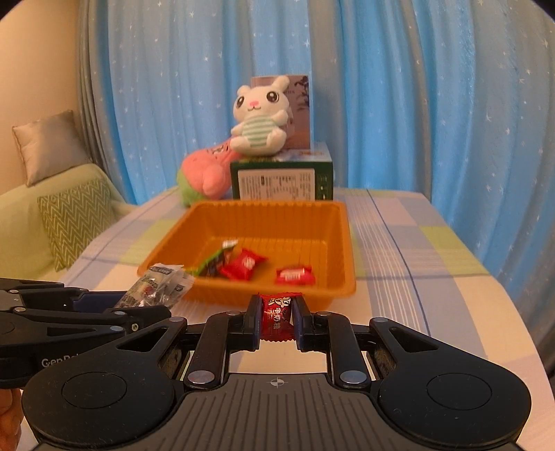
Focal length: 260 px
| farther from camera (the surface at <307, 43> vs the red candy at <276, 316>) | the surface at <307, 43> |
| true distance the surface at <145, 241> to the tray at <343, 243> | 0.396 m |
| direct distance the red candy at <276, 316>–the surface at <80, 226> | 1.269 m |
| which farther the tray at <343, 243> vs the surface at <336, 330> | the tray at <343, 243> |
| farther target (the surface at <145, 241>, the surface at <80, 226>) | the surface at <80, 226> |
